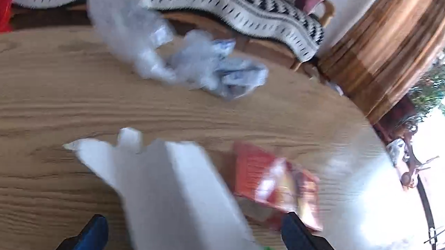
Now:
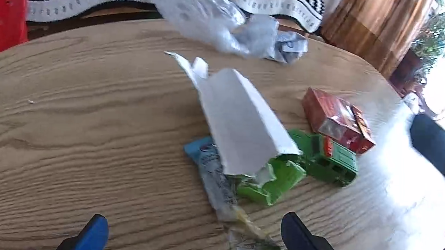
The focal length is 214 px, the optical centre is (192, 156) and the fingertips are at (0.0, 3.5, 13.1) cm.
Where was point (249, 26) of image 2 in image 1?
[181, 47]
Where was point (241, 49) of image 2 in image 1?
[164, 74]
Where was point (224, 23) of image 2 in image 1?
[145, 40]
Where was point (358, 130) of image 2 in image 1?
[296, 211]
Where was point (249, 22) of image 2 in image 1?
[180, 42]
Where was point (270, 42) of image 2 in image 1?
[206, 70]
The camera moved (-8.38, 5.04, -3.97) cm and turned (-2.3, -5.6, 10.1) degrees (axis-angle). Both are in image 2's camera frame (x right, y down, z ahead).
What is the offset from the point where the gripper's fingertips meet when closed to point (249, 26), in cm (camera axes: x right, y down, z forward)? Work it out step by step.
In image 1: (181, 47)
Lens distortion: too large to triangulate
Estimated depth ≈ 22.7 cm
Right of the camera ≈ 7.1 cm
Down from the camera ≈ -16.4 cm
Offset = (right, down, depth) − fingertips = (7.1, -16.4, 22.7) − (0.0, 3.5, 13.1) = (7.1, -19.9, 9.6) cm
Would closing now pinch that exact spot? no
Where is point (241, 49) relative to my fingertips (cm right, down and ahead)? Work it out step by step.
In image 1: (164, 74)
Lens distortion: too large to triangulate
Estimated depth ≈ 24.2 cm
Right of the camera ≈ 6.2 cm
Down from the camera ≈ -13.5 cm
Offset = (right, down, depth) − fingertips = (6.2, -13.5, 24.2) − (0.0, 3.5, 13.1) = (6.2, -17.0, 11.1) cm
Would closing now pinch that exact spot? no
